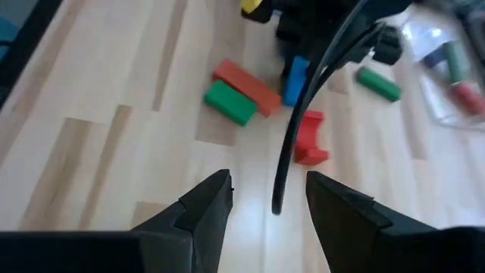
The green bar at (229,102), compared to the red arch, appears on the left side in the image.
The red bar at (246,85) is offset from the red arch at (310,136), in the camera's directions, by 7.9 centimetres left, 6.4 centimetres up and 0.2 centimetres forward.
